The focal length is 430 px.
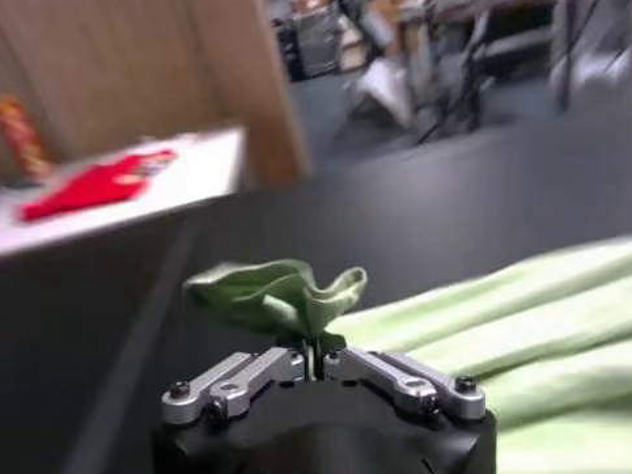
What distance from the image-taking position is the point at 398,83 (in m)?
3.376

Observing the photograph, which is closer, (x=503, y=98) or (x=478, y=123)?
(x=478, y=123)

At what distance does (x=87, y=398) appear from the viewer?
0.331 m

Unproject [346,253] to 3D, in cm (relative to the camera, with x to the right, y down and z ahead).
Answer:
(2.9, 1.6, 42.4)

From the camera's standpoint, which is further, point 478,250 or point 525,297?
point 478,250

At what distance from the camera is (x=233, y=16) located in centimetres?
98.0

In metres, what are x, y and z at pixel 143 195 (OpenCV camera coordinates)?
(-0.304, -0.072, 0.740)

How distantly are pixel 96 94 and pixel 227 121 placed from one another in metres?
0.455

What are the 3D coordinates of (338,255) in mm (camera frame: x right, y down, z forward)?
(21, 19, 422)

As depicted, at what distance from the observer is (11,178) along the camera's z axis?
48.16 inches

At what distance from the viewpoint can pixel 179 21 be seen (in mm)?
1236

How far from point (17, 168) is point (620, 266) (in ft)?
4.972

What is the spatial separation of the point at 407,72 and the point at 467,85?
102.9cm

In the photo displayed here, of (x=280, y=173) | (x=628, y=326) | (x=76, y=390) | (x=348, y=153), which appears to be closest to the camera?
(x=628, y=326)

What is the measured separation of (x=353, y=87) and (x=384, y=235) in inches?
145.45

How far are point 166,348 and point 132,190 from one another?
1.537 ft

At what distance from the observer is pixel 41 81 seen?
1.185 meters

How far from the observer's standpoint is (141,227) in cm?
60.8

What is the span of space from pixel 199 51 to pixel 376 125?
2.390 m

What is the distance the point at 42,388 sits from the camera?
1.161ft

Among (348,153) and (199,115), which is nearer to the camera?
(199,115)

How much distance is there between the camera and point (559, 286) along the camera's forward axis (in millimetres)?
294

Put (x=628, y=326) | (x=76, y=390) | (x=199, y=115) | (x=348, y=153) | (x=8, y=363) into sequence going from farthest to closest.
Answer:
(x=348, y=153) > (x=199, y=115) > (x=8, y=363) > (x=76, y=390) > (x=628, y=326)
